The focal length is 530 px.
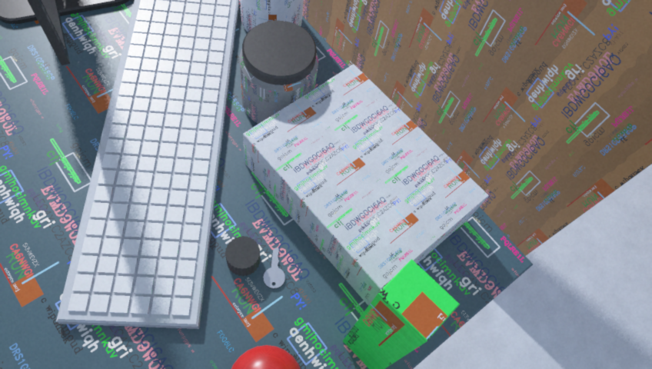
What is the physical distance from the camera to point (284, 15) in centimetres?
63.7

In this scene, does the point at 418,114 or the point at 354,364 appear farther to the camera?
the point at 418,114

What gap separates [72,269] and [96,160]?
12.2 centimetres

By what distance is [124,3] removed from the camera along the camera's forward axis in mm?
680

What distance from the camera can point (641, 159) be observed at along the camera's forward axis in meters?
0.82

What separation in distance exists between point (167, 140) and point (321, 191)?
190 millimetres

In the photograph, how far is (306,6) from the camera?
4.619ft

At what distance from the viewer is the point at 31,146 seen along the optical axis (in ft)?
1.90

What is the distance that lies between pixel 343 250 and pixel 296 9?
12.39 inches

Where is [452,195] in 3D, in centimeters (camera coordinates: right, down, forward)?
(12.9, 1.1, 53.4)

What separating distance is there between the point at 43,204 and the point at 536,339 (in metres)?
1.27

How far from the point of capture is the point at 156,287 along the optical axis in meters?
0.51

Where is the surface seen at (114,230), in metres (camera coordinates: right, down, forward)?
(-0.213, 0.046, 0.529)

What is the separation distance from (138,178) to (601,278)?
1.39 meters

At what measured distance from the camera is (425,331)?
350mm

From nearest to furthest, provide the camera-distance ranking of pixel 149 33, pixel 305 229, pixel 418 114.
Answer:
pixel 305 229, pixel 149 33, pixel 418 114

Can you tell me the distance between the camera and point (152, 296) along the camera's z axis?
0.51m

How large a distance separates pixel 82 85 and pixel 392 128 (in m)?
0.37

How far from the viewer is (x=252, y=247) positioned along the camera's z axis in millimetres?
527

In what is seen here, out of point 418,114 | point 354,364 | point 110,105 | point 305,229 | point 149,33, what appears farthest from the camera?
point 418,114

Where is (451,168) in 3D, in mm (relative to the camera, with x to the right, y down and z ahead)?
(131, -16, 549)
